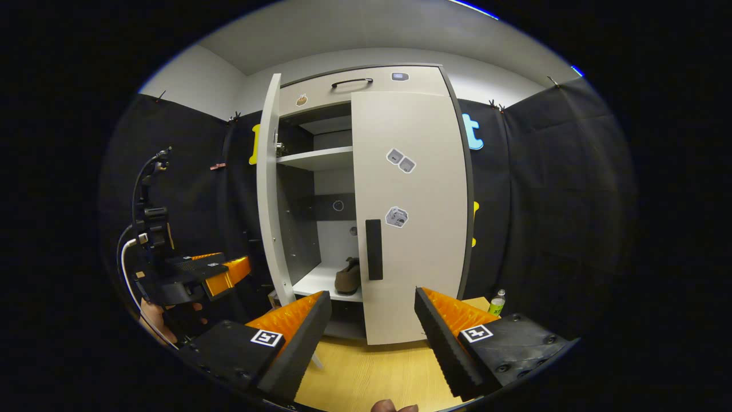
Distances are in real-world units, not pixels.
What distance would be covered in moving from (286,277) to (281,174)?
35.6 centimetres

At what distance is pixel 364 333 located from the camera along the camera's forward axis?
0.498 metres

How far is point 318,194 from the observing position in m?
0.765

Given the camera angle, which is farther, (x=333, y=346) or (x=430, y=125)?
(x=333, y=346)

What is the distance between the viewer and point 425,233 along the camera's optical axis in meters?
0.398

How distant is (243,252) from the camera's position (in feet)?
3.080

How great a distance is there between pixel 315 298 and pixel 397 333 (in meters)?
0.493

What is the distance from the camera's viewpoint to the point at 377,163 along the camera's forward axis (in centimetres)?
39.1

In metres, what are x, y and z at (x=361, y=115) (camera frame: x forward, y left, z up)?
(0.383, 0.013, 0.257)

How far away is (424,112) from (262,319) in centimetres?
49.8

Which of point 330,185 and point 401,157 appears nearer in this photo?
point 401,157

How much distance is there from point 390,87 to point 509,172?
1.065m

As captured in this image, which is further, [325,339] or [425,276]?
[325,339]

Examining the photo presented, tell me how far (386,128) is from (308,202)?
456 millimetres

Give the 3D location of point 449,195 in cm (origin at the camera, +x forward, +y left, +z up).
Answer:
(38.4, -18.7, 3.7)

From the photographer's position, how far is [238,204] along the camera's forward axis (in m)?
0.924

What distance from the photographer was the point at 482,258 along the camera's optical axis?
39.96 inches

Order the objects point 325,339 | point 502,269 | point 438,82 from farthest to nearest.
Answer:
point 502,269 → point 325,339 → point 438,82

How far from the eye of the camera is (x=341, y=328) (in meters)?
0.527

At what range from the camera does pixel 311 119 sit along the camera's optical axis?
1.669ft

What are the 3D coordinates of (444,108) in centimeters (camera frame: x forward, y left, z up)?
(36.5, -19.5, 29.2)

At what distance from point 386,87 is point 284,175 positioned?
1.395ft

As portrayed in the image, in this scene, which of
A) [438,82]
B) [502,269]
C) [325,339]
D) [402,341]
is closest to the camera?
[438,82]
